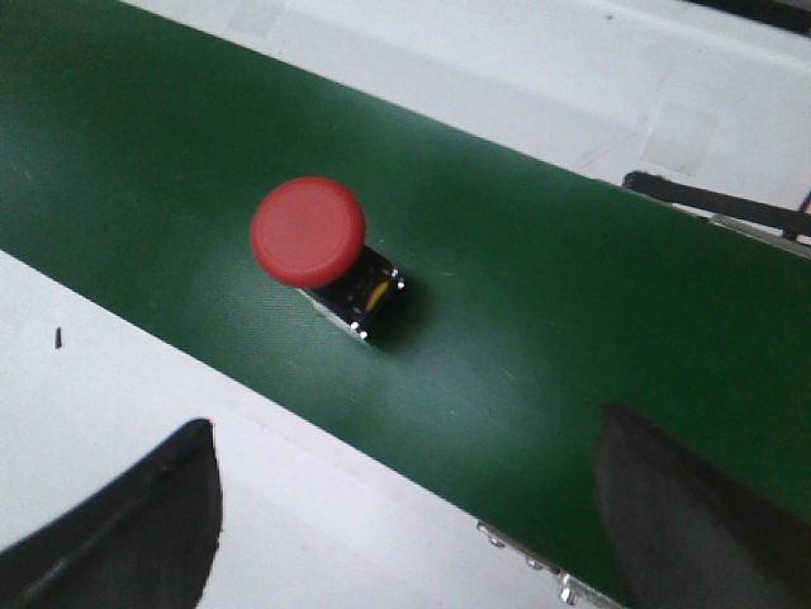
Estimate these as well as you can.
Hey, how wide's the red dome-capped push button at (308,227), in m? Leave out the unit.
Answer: 0.034
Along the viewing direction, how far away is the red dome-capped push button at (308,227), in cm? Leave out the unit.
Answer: 18.7
